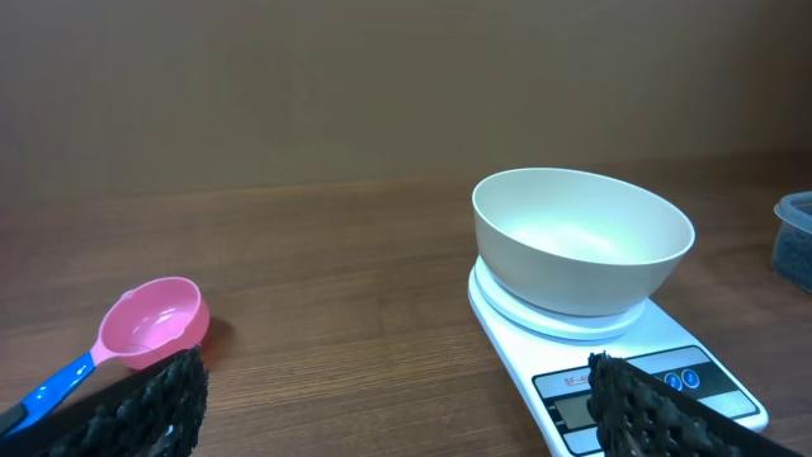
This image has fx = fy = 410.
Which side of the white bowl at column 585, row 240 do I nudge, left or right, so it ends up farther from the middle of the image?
Left
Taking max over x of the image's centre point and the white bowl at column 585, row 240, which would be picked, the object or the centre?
The object
